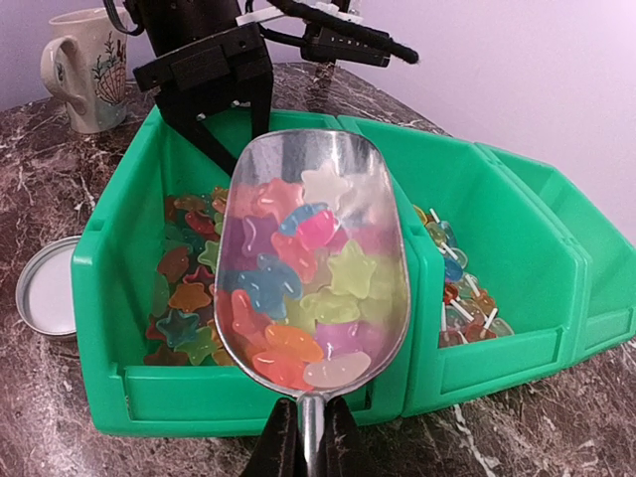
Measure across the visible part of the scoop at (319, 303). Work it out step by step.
Physical size ≈ 5.9 cm
Endpoints: (215, 303), (409, 303)
Apparent size = 409 - 215 = 194 px
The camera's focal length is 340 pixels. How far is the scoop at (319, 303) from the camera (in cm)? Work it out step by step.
Distance = focal length * physical size / apparent size = 340 * 5.9 / 194 = 10.3 cm
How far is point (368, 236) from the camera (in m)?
0.11
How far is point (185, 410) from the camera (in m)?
0.10
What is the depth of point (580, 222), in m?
0.24
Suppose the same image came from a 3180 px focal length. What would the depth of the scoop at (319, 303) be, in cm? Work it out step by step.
Distance = focal length * physical size / apparent size = 3180 * 5.9 / 194 = 96.7 cm
